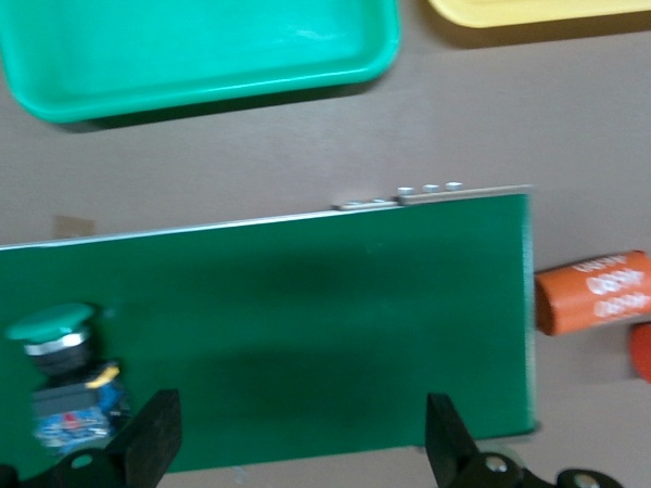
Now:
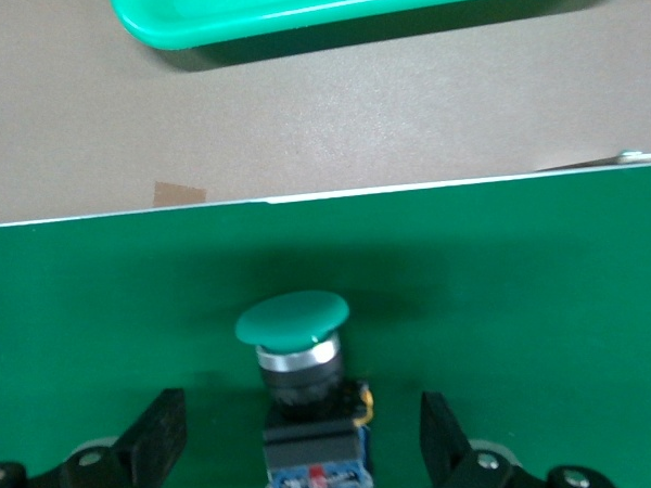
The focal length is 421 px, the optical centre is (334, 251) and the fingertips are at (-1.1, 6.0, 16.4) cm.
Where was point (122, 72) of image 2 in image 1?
[25, 133]
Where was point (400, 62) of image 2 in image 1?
[236, 129]
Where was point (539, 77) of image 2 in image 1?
[332, 140]
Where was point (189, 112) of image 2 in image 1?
[78, 163]
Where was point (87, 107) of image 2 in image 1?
out of view
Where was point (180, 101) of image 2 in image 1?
[71, 155]
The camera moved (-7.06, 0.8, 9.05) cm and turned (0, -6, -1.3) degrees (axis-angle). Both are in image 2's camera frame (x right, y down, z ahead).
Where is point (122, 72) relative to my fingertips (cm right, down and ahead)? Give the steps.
Match in image 1: (25, 133)
Lens distortion: small
With the camera's turn undone = (25, 133) rotated by (0, 6, 1.3) degrees = (91, 135)
Disparity in y = 135 - 72 = 63 px
Pixels from centre = 135 - 251 = -116 px
Depth = (focal length · move down - pixels from centre · move ahead) / disparity = (421 · 0.8 - (-116) · 9.05) / 63 = (336.8 - (-1049.8)) / 63 = 1386.6 / 63 = 22.0 cm
Right of the camera ≈ -11.2 cm
Down from the camera ≈ -9.5 cm
From the fingertips = (right, down, depth) - fingertips = (-11.2, -9.5, 22.0) - (-1.1, 6.0, 16.4) = (-10.1, -15.5, 5.6) cm
Between the fingers? no
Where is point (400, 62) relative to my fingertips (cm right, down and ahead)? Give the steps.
Match in image 1: (236, 129)
Lens distortion: small
With the camera's turn undone = (236, 129) rotated by (0, 6, 1.3) degrees = (284, 130)
Disparity in x = 284 - 400 = -116 px
Pixels from centre = 284 - 334 = -50 px
Depth = (focal length · move right - pixels from centre · move ahead) / disparity = (421 · (-7.06) - (-50) · 9.05) / (-116) = (-2972.26 - (-452.5)) / (-116) = -2519.76 / (-116) = 21.7 cm
Right of the camera = (x - centre x) · depth / focal length = (400 - 334) · 21.7 / 421 = 3.4 cm
Down from the camera = (y - centre y) · depth / focal length = (62 - 251) · 21.7 / 421 = -9.7 cm
From the fingertips = (right, down, depth) - fingertips = (3.4, -9.7, 21.7) - (-1.1, 6.0, 16.4) = (4.5, -15.7, 5.3) cm
Between the fingers? no
